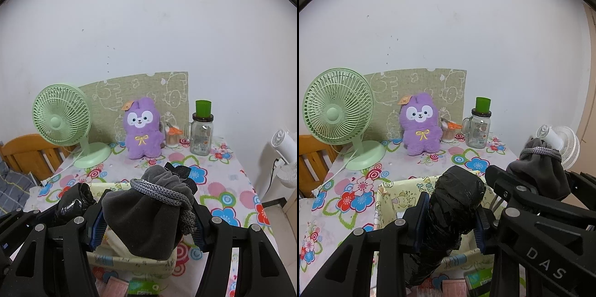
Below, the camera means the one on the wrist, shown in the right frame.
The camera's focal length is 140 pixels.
the camera and point (381, 72) less than 220 millimeters apart? Reply YES or NO. -> NO.
Say which is more distant from the camera: the pale yellow fabric basket at (400, 194) or the green cup at (483, 104). -> The green cup is further away.
Along the viewing direction, how far away is point (338, 227)? A rough figure will do. -> The camera is 215 millimeters from point (338, 227).
what depth is the cotton-swab cup at (448, 133) at
A rough figure will do. -> Somewhere near 534 millimeters.
